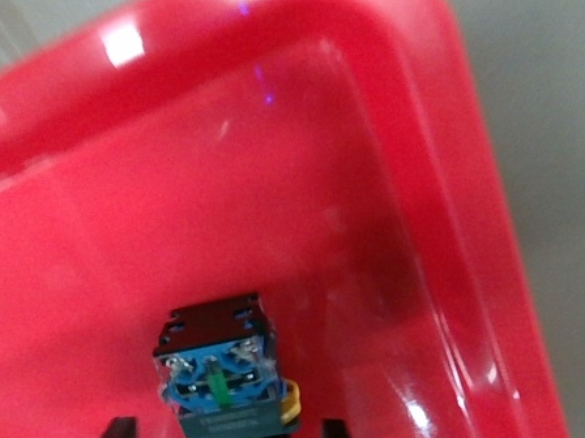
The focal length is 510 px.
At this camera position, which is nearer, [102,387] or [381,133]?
[381,133]

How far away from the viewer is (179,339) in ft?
0.510

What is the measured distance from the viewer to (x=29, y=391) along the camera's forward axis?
0.186 meters

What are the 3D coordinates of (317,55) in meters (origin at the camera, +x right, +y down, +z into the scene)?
(0.007, -0.046, 0.147)

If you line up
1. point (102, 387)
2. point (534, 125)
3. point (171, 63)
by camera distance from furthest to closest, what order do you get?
point (102, 387), point (534, 125), point (171, 63)

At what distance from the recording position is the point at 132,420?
0.506 ft

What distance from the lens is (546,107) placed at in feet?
0.514

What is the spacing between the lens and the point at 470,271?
0.147 meters

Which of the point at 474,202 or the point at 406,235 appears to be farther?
the point at 406,235

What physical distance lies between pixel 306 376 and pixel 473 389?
0.198 ft

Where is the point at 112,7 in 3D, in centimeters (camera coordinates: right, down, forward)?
(-5.1, -6.0, 14.3)

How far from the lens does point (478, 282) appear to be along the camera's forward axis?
0.146 metres

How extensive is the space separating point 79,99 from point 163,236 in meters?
0.052

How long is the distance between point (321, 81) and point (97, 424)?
0.510 feet

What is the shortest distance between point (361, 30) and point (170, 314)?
0.356 ft

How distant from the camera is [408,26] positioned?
0.404 feet

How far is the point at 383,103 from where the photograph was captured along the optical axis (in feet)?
0.483

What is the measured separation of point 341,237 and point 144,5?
0.090 meters

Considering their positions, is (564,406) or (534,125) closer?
(534,125)

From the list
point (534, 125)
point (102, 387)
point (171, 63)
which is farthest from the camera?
point (102, 387)

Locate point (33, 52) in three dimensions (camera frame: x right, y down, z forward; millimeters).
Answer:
(-76, -49, 147)

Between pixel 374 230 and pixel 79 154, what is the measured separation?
0.318ft

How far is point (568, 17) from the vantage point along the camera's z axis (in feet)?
0.488
